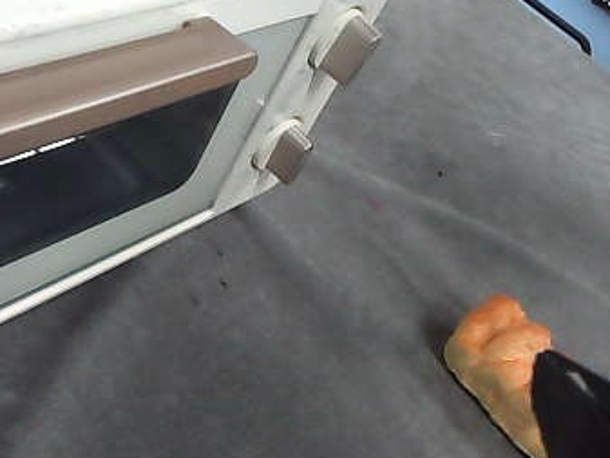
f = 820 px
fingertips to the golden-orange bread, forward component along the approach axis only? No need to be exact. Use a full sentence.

The remaining forward travel before the fingers are even with the golden-orange bread is 31 cm.

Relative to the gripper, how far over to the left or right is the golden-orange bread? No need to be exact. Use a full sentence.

The left-right offset of the golden-orange bread with respect to the end effector is 15 cm right.

